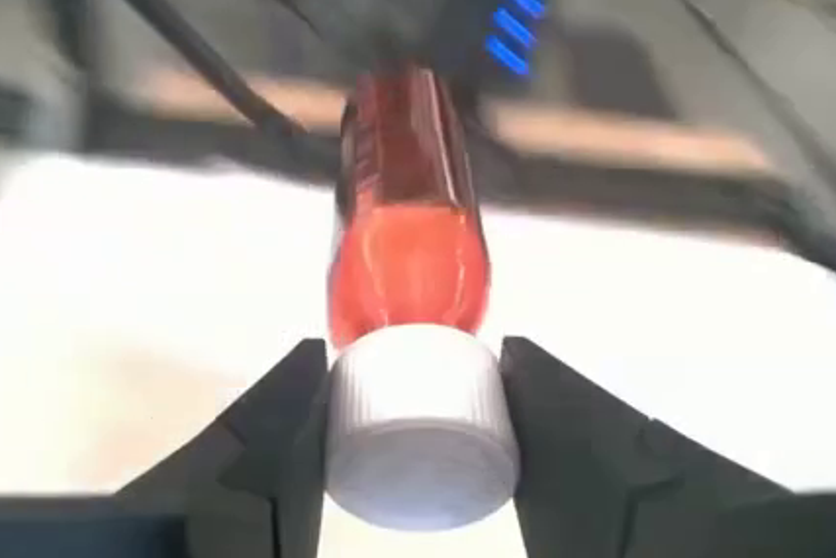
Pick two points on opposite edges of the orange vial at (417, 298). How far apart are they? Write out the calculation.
Actual span ≈ 2.6 cm
Edges: (329, 298), (486, 298)
Span in the image = 486 − 329 = 157 px
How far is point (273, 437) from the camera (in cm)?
7.2
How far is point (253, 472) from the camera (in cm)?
6.6
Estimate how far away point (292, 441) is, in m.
0.073
